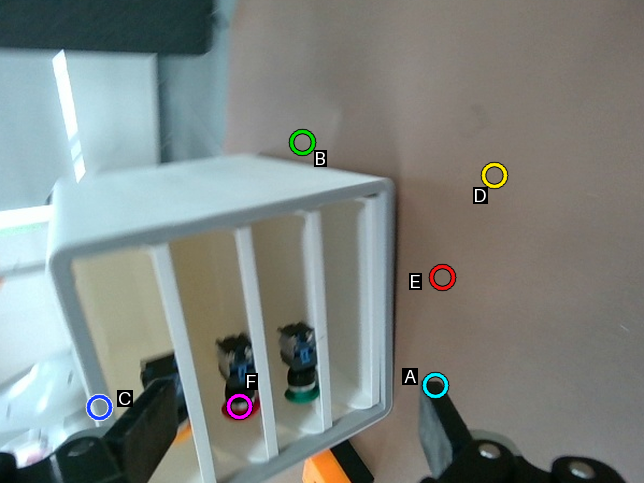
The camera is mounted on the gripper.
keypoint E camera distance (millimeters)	380
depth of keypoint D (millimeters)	315
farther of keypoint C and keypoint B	keypoint B
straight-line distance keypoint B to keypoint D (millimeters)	290
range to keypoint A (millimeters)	145
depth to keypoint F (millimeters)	403
